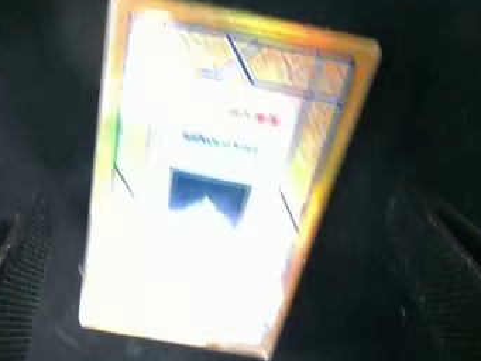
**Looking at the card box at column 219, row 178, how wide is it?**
6.0cm

